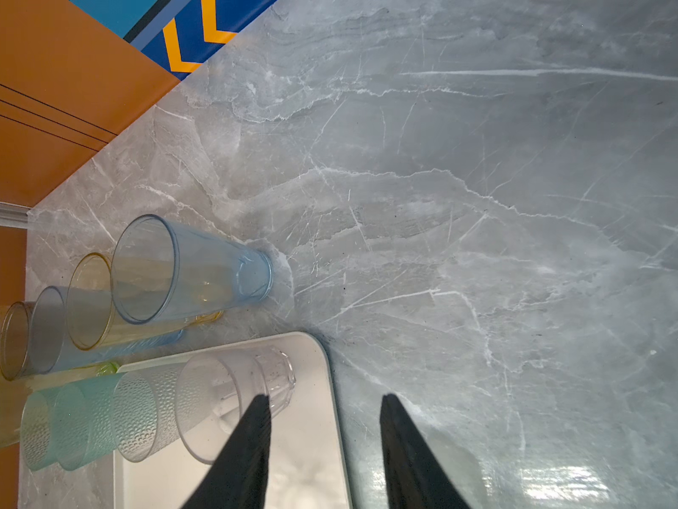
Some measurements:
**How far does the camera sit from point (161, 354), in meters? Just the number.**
0.415

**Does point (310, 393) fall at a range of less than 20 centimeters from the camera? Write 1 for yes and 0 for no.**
0

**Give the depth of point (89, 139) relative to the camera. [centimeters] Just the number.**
56.3

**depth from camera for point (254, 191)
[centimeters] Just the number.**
36.8

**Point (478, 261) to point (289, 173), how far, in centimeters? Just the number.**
22.8

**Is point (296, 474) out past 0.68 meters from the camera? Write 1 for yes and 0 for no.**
0

